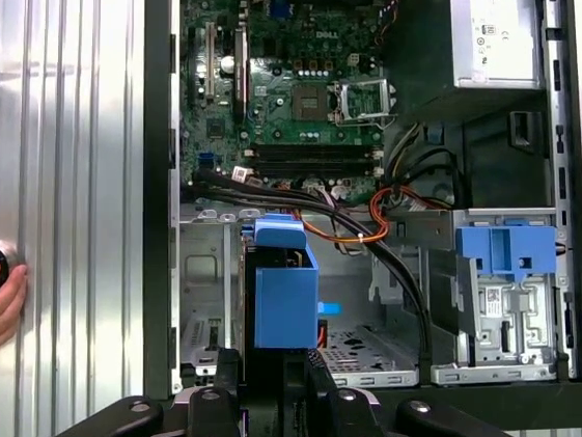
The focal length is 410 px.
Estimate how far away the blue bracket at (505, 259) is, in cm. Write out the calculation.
Actual size ~ 4.3 cm
Opposite edges: (505, 225), (505, 278)
Apparent size = 278 - 225 = 53 px
Distance = focal length * actual size / apparent size = 410 * 4.3 / 53 = 33.3 cm
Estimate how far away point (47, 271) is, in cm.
47.1
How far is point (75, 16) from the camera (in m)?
0.490
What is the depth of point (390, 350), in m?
0.395
